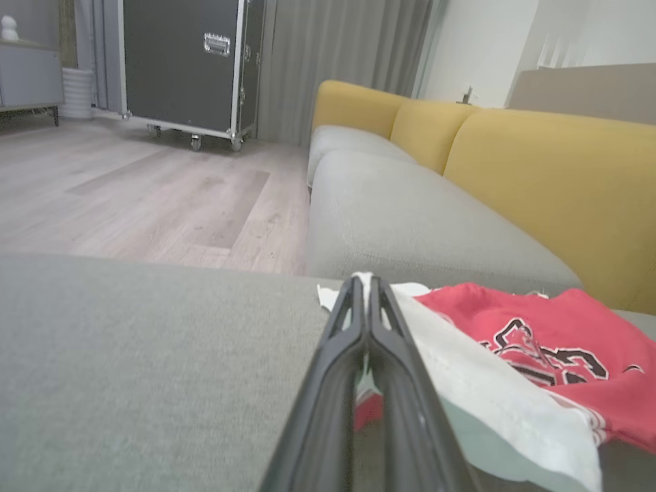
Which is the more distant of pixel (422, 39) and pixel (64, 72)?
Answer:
pixel (422, 39)
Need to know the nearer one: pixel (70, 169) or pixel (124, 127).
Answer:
pixel (70, 169)
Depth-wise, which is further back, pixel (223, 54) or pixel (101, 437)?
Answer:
pixel (223, 54)
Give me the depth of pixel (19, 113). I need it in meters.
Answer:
2.53
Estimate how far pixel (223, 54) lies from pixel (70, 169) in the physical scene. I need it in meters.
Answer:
1.15
